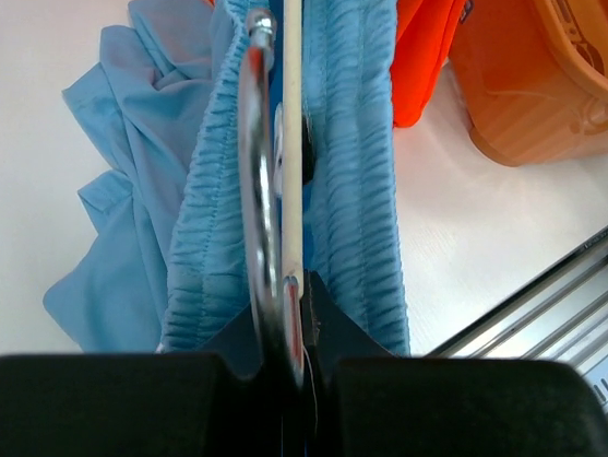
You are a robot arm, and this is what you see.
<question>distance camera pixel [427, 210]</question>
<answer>Approximately 450 mm.</answer>
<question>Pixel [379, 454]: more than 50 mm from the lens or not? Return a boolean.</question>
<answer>False</answer>
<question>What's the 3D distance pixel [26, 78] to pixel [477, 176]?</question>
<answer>Approximately 480 mm.</answer>
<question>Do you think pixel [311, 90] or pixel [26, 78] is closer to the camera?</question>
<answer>Pixel [311, 90].</answer>
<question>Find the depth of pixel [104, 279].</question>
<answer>Approximately 372 mm.</answer>
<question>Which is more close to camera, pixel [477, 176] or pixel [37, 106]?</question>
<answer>Pixel [37, 106].</answer>
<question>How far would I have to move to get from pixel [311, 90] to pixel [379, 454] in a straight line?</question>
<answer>Approximately 156 mm.</answer>
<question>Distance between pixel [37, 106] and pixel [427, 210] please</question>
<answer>Approximately 404 mm.</answer>
